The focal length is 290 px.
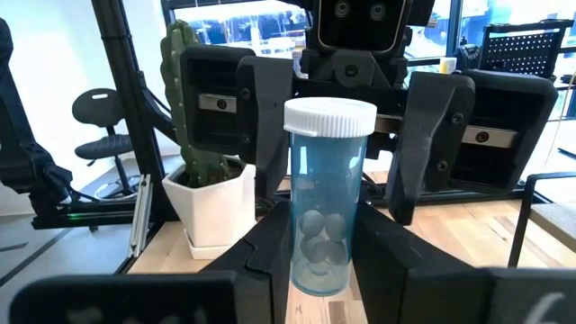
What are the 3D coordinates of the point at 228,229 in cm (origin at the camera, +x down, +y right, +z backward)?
(10.6, -10.5, -45.9)

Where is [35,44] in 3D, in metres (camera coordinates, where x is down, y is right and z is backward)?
(-0.952, -2.082, -2.315)

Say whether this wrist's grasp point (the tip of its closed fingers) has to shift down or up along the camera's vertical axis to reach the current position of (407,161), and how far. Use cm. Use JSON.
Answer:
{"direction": "up", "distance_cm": 1.9}

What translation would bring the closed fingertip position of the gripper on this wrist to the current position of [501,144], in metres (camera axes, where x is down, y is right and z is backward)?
(-0.027, 0.086, -0.026)

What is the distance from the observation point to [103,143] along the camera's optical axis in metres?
2.251

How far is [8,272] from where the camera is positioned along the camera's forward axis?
1.758 metres

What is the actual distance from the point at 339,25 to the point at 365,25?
14 mm

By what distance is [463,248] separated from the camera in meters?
0.451

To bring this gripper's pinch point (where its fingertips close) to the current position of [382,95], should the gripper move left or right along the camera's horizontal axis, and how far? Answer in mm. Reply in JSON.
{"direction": "right", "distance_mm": 31}

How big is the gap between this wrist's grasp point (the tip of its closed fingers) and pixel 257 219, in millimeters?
480

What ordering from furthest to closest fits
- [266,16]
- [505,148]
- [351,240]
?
[266,16]
[505,148]
[351,240]

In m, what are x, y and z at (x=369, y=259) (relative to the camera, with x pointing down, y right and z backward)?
(0.026, 0.020, -0.078)

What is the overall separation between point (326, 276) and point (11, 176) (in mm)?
699

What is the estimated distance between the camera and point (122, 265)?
1.556 feet

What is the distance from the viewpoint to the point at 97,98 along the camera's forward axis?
2314mm

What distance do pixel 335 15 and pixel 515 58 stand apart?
7.651ft

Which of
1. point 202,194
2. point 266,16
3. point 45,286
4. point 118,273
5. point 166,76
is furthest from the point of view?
point 266,16

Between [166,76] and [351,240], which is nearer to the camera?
[351,240]

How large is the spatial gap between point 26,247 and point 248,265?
270.5 centimetres

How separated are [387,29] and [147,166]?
522 mm

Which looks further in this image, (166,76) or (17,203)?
(17,203)

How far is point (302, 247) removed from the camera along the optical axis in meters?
0.095

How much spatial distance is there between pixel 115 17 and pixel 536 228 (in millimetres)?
767

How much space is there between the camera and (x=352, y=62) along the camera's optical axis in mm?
147

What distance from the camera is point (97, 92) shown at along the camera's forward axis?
232.7 centimetres

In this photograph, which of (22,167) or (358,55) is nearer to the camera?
(358,55)

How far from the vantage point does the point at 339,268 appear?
0.318ft
